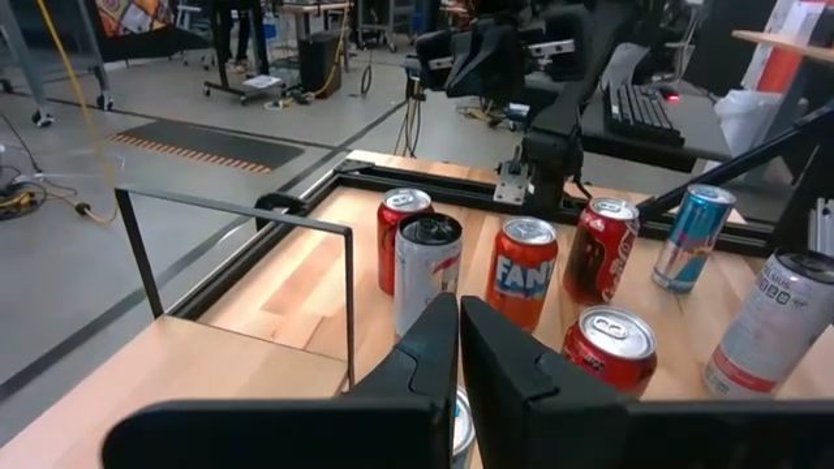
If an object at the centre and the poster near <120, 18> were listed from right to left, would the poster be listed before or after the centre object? after
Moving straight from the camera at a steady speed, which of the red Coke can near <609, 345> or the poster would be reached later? the poster
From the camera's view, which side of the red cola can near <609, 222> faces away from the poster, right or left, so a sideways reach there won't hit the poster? right
